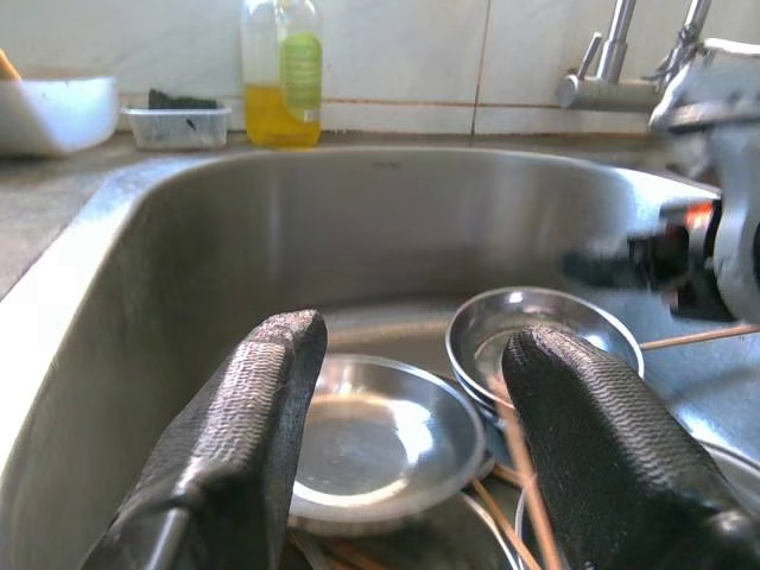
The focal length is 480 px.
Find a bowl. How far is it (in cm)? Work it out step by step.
Pixel: (62, 115)
Edges: (59, 78), (59, 154)
Apparent size = 154 - 78 = 76 px
Real size ≈ 5.6 cm
Depth = focal length · real size / apparent size = 480 · 5.6 / 76 = 35.4 cm
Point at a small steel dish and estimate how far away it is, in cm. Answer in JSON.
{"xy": [394, 442], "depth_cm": 40.4}
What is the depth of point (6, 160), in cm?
35.3
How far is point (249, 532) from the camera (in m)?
0.060
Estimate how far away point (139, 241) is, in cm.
27.8
